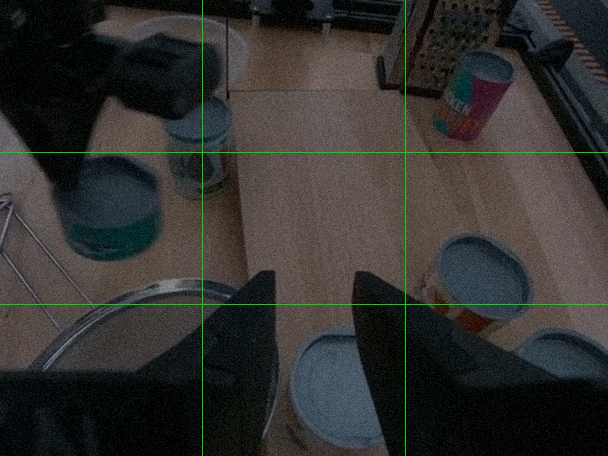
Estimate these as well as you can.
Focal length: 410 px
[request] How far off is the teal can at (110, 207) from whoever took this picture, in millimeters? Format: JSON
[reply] {"value_mm": 250}
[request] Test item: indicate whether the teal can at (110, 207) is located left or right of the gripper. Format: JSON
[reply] {"value": "left"}
